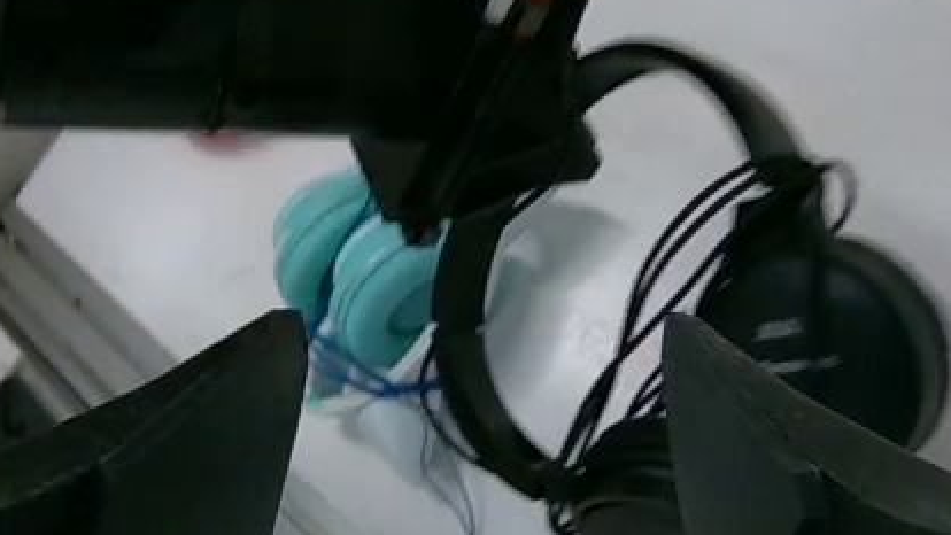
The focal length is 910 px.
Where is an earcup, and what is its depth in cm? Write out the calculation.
Pixel: (327, 207)
Edges: (280, 295), (347, 173)
Size in pixels = sqrt((347 - 280)^2 + (295 - 173)^2) = 139 px
Actual size ≈ 7.1 cm
Depth = focal length * actual size / size in pixels = 910 * 7.1 / 139 = 46.5 cm
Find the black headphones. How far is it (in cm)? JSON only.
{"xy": [818, 304], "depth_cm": 24.2}
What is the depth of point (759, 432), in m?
0.093
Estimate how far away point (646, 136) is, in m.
0.476
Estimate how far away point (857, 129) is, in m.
0.425
